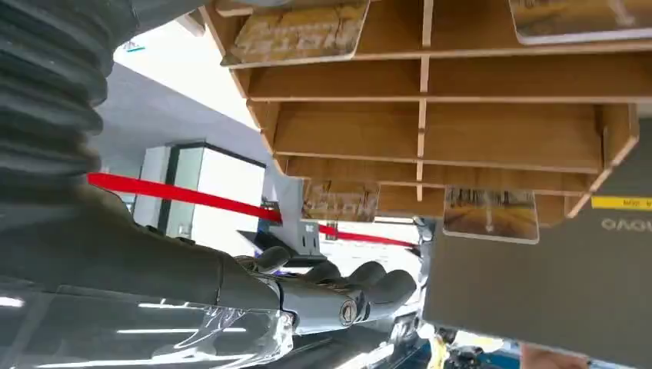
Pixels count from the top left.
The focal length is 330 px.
Operator: Between pixel (520, 24) and pixel (378, 52), how far is it, in m? Just the number.
Robot: 0.066
Operator: Pixel (345, 54) — depth, in m? Just the number.
Robot: 0.120
Operator: Need to know the nearer one: pixel (520, 24) or pixel (267, 234).
Robot: pixel (520, 24)
Operator: How far is pixel (378, 52) from me, looking through this camera, in m? Just the number.
Robot: 0.160
